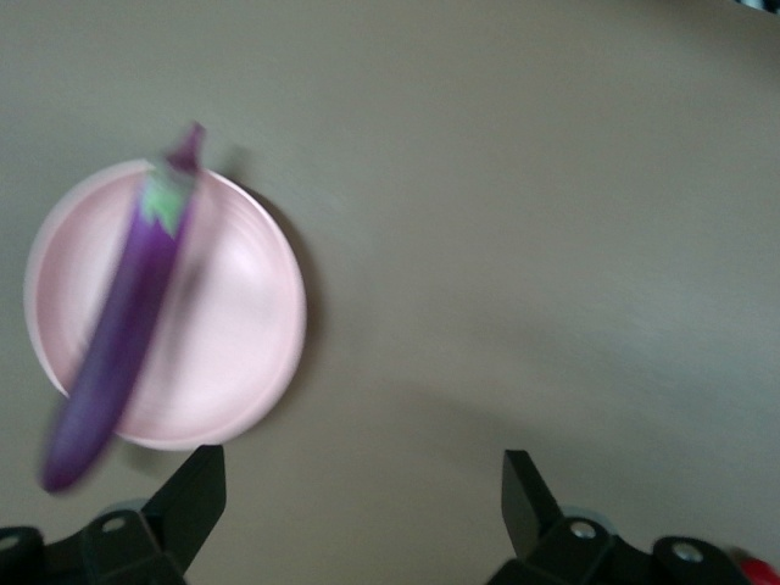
- If I pad the canvas so the pink plate located at (x=223, y=356) ends up centred, which side needs no padding, right or left?
- Right
- Suppose the picture were reflected as in a mirror. Where would the purple eggplant sit relative to the gripper, right or left?
- Right
- If the purple eggplant were moved across to the opposite side of the gripper, which way would it go in the image, right or left?
- Right
